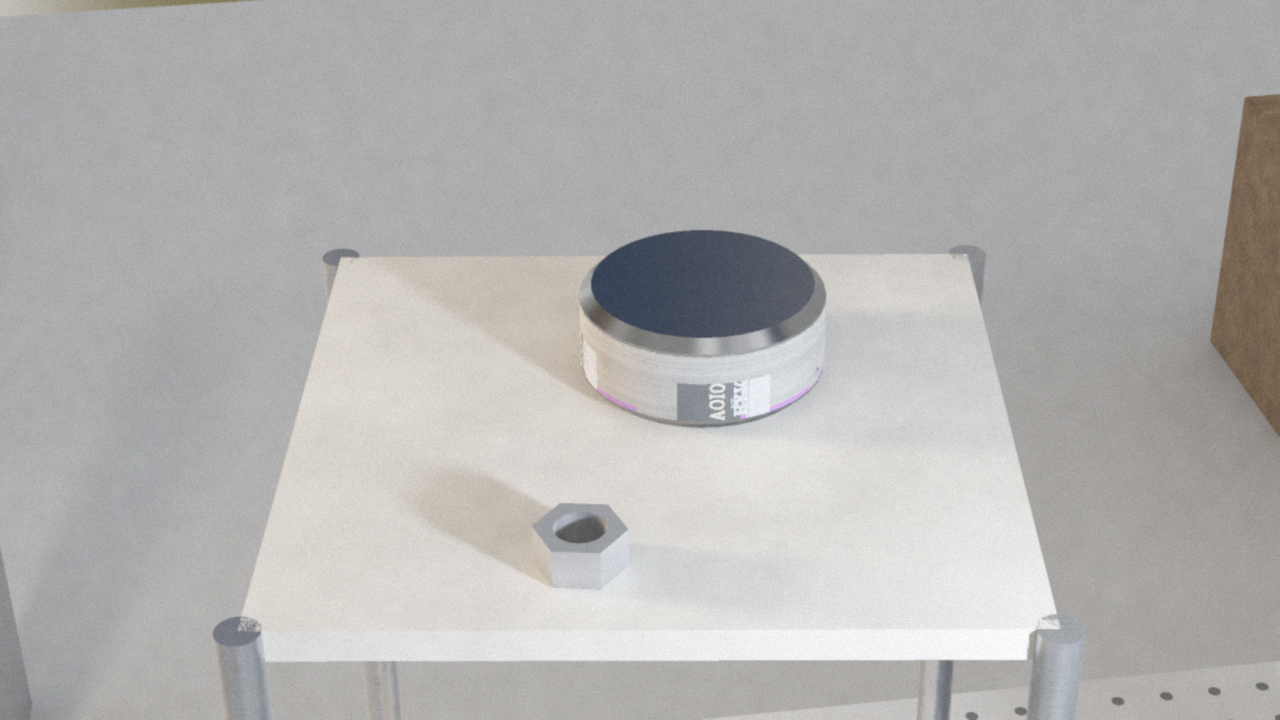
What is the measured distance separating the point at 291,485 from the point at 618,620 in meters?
0.129

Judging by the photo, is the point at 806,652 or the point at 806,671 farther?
the point at 806,671

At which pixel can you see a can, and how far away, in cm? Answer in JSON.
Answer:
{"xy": [702, 328], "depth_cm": 71.5}

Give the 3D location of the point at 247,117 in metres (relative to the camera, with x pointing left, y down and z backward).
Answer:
(0.843, -0.521, -4.646)

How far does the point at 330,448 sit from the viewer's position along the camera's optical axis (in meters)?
0.720

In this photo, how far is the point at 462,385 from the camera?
2.471ft

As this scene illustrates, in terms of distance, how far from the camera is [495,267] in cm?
82.7

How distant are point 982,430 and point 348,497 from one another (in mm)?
211

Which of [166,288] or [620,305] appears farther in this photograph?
[166,288]

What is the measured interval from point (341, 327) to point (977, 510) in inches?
9.73

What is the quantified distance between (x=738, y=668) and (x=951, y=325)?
90.06 inches

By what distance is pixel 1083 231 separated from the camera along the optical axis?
4.143 m

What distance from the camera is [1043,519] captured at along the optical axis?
3.328 metres

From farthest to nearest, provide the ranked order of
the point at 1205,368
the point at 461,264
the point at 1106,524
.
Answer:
the point at 1205,368
the point at 1106,524
the point at 461,264

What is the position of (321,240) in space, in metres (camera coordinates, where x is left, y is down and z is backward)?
(0.612, -0.230, -4.153)

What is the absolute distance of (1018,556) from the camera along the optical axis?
0.663 meters

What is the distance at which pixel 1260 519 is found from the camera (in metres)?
3.320

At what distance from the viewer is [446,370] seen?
76.2 centimetres
